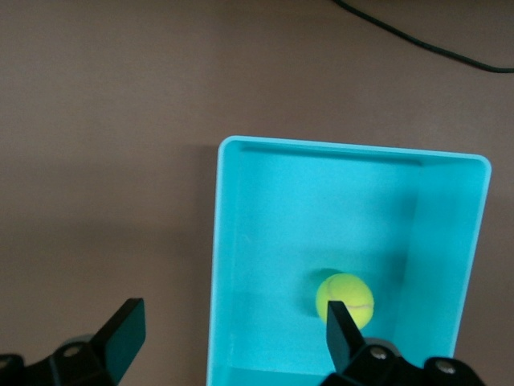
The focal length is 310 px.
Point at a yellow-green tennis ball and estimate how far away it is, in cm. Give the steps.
Pixel: (347, 289)
Opposite edges: (316, 294), (373, 304)
Span in pixels = sqrt((373 - 316)^2 + (304 - 294)^2) = 58 px
Actual span: about 6.4 cm
Depth = focal length * actual span / span in pixels = 310 * 6.4 / 58 = 34.2 cm
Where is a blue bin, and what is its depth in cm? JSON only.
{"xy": [309, 211], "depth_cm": 38.5}
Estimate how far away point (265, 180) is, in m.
0.379
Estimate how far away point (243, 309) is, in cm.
40.7
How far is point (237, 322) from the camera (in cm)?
41.0
